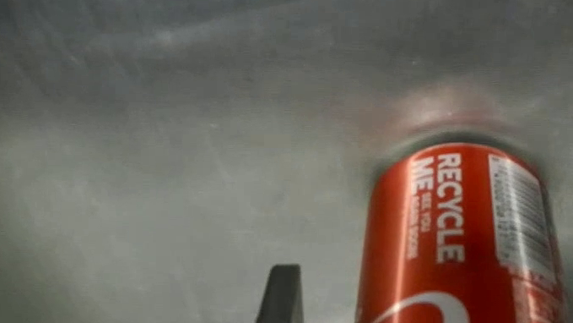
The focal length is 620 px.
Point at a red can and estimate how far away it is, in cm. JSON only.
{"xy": [463, 256], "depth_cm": 14.6}
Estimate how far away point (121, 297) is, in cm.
23.2
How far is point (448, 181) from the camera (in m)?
0.166
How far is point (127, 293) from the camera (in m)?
0.232
